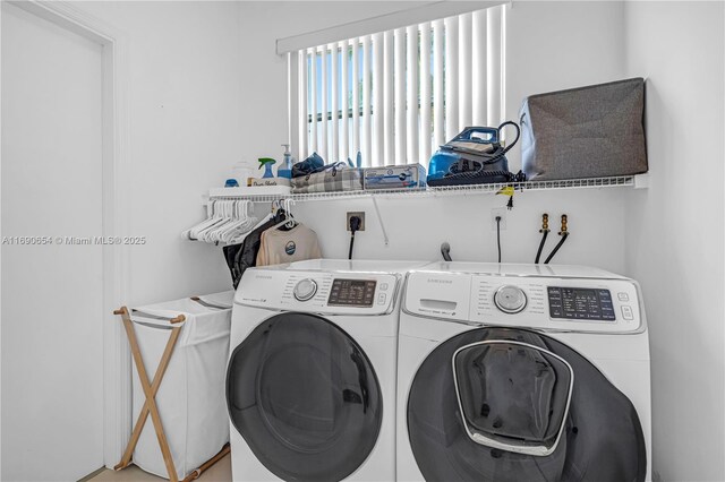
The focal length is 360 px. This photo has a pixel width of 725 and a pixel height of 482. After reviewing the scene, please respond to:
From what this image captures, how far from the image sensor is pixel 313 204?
7.31 ft

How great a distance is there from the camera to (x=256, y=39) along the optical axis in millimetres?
2398

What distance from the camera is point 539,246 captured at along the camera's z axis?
1746 mm

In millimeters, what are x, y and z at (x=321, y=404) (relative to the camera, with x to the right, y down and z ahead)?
(-148, 584, 1269)

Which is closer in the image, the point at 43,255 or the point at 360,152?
the point at 43,255

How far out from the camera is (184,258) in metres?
2.04

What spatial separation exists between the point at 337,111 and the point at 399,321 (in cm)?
152

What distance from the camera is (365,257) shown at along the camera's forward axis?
2.11 metres

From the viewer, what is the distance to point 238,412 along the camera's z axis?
1.40m

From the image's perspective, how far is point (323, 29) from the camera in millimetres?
2195

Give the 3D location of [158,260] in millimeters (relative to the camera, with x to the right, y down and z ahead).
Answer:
(-1081, 105, 1879)

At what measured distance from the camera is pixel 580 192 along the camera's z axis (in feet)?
5.51

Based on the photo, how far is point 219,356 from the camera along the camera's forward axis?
68.1 inches

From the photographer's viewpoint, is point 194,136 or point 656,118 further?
point 194,136

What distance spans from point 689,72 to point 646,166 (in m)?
0.38

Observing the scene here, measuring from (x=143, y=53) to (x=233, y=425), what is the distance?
72.7 inches

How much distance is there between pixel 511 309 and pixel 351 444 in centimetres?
71

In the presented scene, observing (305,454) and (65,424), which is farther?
(65,424)

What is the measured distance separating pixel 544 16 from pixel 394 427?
1.98 m

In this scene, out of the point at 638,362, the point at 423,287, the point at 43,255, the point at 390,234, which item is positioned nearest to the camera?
the point at 638,362

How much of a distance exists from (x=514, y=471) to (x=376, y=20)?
2221mm

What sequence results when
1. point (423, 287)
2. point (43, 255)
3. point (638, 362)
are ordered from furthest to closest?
point (43, 255)
point (423, 287)
point (638, 362)

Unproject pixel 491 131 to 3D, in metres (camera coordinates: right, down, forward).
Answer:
(0.60, -0.51, 1.67)
